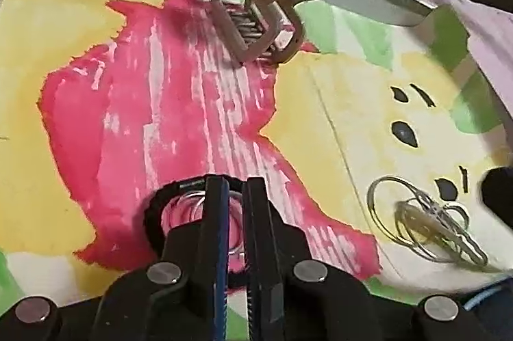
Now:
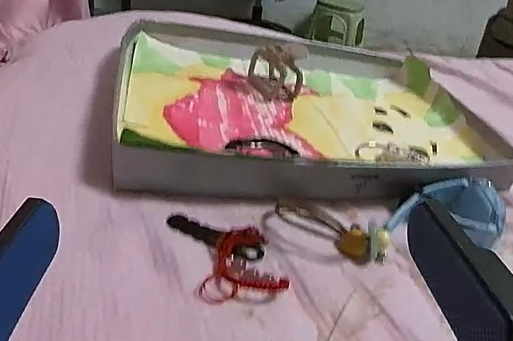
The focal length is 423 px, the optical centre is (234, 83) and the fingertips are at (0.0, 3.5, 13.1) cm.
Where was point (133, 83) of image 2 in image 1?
[4, 12]
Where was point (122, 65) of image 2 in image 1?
out of view
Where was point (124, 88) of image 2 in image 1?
out of view
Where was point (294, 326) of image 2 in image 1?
out of view
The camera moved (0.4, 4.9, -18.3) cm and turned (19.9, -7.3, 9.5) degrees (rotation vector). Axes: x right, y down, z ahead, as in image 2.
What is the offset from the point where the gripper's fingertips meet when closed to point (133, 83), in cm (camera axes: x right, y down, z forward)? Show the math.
In image 1: (4, 12)
Lens distortion: significant, but it mostly cancels in the depth
With the camera's turn undone = (4, 12) rotated by (-19.9, 7.3, -9.5) degrees = (71, 193)
Shift in y = 193 - 83 = 110 px
Pixels from centre = 193 - 83 = 110 px
Depth = (focal length * move down - pixels from centre * move ahead) / shift = (423 * 4.9 - 110 * (-18.3)) / 110 = (2072.7 - (-2013)) / 110 = 4085.7 / 110 = 37.1 cm
Right of the camera = (x - centre x) * depth / focal length = (133 - 234) * 37.1 / 423 = -8.9 cm
Down from the camera = (y - centre y) * depth / focal length = (83 - 83) * 37.1 / 423 = 0.0 cm
Offset = (right, down, depth) - fingertips = (-8.9, 0.0, 37.1) - (0.0, 3.5, 13.1) = (-8.9, -3.5, 24.0) cm
Between the fingers? no
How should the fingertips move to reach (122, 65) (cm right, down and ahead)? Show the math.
In image 1: out of view, so can't triangulate
Depth ~ 34.9 cm
Right of the camera ~ -9.5 cm
Down from the camera ~ -1.5 cm
Offset = (right, down, depth) - fingertips = (-9.5, -1.5, 34.9) - (0.0, 3.5, 13.1) = (-9.5, -5.0, 21.8) cm
Between the fingers? no
